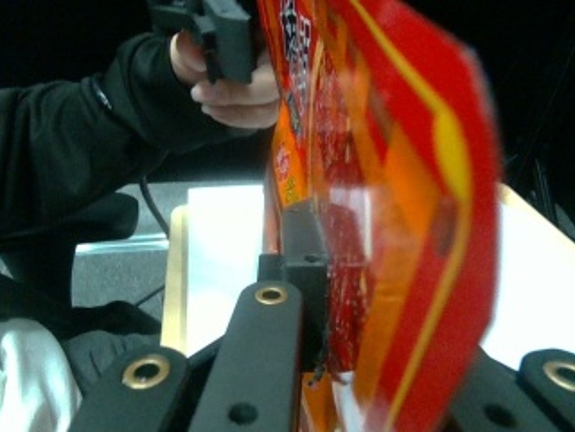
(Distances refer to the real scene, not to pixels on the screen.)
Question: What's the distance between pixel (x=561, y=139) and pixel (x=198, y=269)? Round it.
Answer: about 5 feet

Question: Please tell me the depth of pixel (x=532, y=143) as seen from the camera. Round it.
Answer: about 5 feet

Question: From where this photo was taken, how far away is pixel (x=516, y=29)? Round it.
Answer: about 4 feet

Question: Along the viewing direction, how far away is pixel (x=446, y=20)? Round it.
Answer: about 4 feet

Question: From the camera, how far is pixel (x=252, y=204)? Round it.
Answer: about 2 feet

